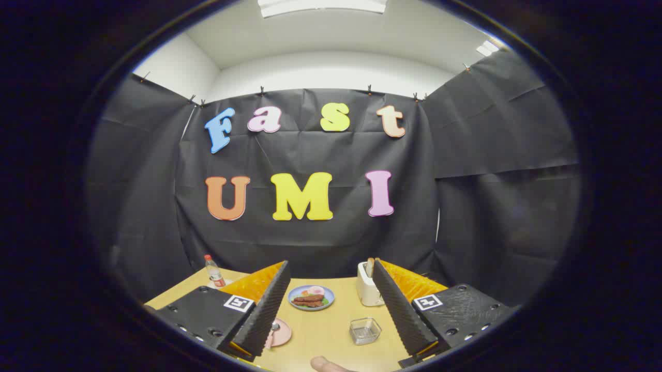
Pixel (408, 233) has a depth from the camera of 963 millimetres.
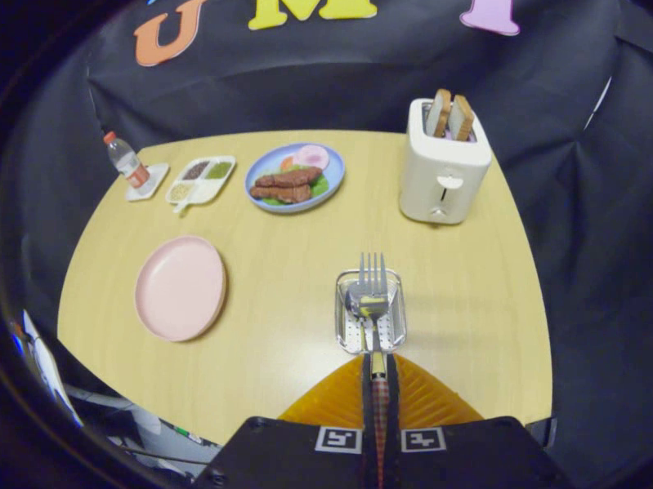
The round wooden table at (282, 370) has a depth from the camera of 323 millimetres.
